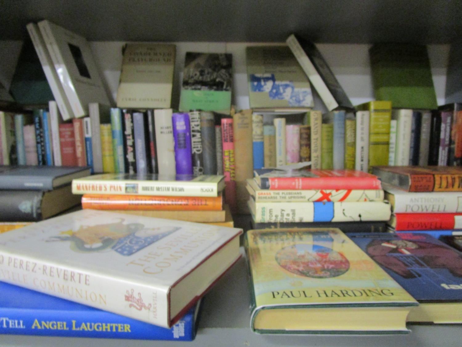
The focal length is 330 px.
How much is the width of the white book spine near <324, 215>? 1.1 inches
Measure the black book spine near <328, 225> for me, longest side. 8.1 inches
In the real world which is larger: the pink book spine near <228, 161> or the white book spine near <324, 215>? The white book spine
